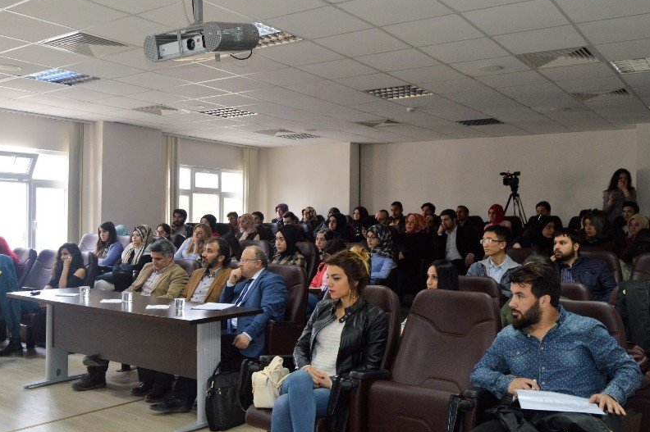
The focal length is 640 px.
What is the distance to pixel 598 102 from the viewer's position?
8543 mm

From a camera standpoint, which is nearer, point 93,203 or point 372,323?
point 372,323

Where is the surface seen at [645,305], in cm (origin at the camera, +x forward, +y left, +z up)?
(352, -171, -48)

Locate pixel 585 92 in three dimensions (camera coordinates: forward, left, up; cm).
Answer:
(787, -311, 148)

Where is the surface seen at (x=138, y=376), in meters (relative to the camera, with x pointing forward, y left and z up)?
(5.17, 1.53, -1.32)

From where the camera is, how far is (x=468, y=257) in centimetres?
778

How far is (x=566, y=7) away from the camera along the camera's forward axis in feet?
15.9

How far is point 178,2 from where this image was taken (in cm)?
468

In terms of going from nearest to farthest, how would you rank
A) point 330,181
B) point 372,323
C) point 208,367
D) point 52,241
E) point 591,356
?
point 591,356, point 372,323, point 208,367, point 52,241, point 330,181

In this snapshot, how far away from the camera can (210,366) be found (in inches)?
159

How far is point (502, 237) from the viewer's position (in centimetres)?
447

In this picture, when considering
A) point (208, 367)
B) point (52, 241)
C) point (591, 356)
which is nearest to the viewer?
point (591, 356)

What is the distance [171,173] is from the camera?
11969 millimetres

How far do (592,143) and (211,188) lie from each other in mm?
7211

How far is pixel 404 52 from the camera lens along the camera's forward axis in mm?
6076

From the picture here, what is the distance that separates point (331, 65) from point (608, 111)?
4.75m

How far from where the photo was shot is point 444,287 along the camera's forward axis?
12.8ft

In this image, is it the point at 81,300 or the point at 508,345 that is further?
the point at 81,300

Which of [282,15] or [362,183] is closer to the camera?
[282,15]

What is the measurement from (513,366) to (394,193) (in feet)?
34.4

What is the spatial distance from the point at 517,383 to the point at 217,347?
2.11 m

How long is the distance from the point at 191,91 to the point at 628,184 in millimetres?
6619

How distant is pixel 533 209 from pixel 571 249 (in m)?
7.53
